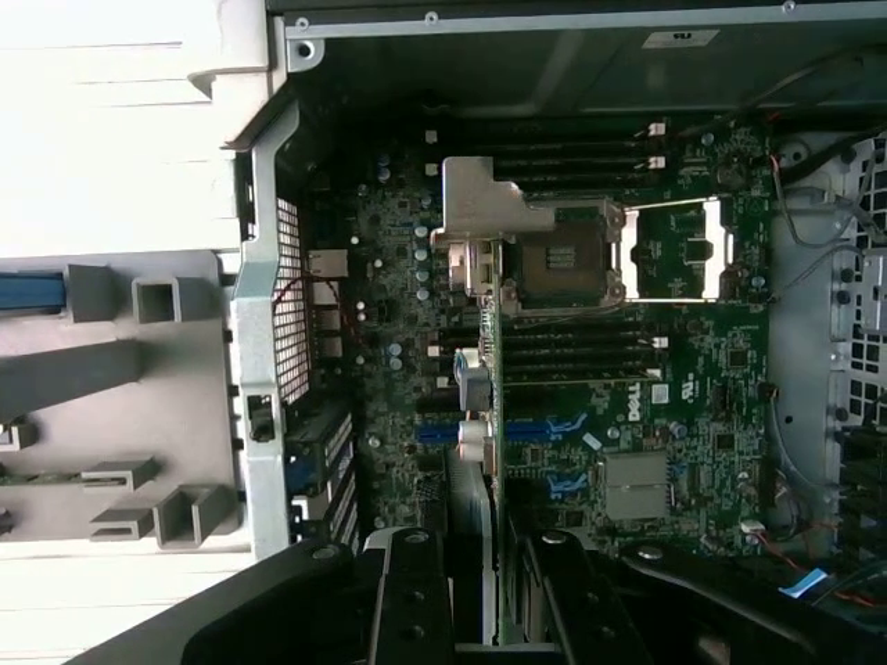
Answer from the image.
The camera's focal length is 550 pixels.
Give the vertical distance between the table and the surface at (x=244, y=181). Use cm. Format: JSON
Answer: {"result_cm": 14.8}
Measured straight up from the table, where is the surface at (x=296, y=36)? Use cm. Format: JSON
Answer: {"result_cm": 16.6}
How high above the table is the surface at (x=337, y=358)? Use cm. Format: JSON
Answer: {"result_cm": 2.3}
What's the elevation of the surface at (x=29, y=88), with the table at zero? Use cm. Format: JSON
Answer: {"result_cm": 0.0}
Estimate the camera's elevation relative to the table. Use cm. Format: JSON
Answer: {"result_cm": 38.5}
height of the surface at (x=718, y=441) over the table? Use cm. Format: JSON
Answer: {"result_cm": 1.5}
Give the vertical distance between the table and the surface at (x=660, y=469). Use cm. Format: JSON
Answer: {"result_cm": 2.2}
